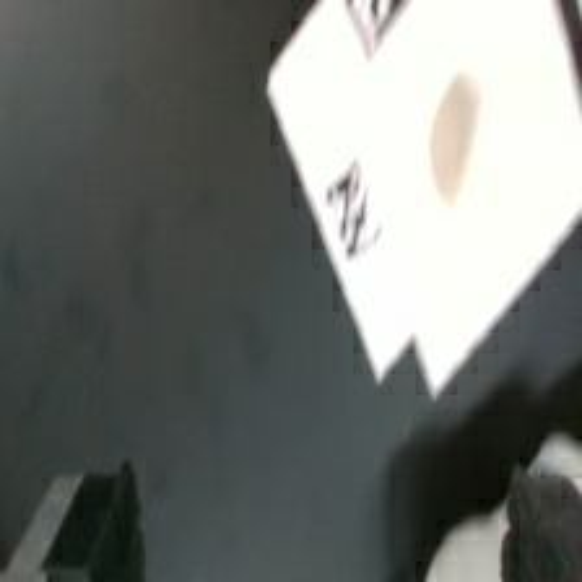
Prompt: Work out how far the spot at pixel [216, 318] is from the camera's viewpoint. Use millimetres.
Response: roughly 188 mm

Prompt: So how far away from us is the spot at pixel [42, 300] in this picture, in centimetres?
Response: roughly 18.3 cm

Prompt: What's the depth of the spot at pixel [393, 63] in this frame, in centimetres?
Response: roughly 17.6 cm

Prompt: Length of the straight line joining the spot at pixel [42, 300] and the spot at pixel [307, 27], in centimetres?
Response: roughly 13.4 cm

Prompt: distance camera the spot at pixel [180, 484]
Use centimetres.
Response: roughly 20.0 cm

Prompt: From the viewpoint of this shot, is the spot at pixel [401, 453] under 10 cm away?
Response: no

